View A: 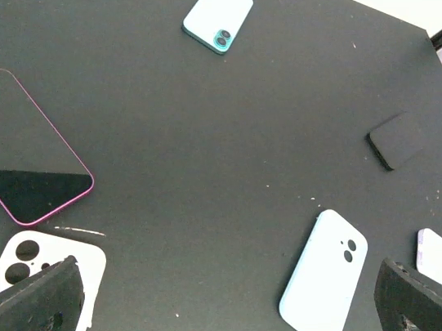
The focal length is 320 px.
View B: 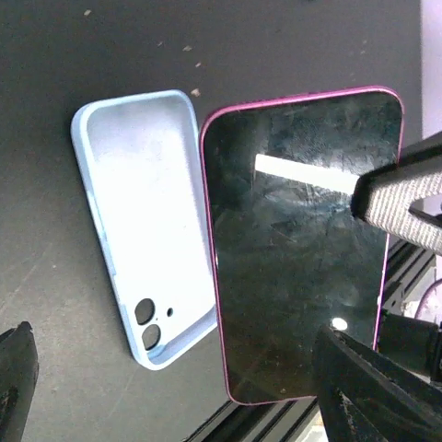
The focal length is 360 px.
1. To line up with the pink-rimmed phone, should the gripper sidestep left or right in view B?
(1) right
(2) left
1
